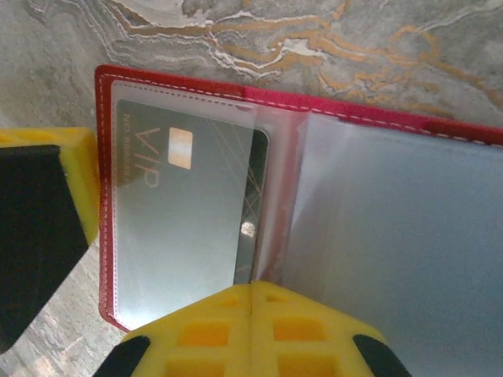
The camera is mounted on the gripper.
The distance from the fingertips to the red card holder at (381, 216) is 1.7 in.
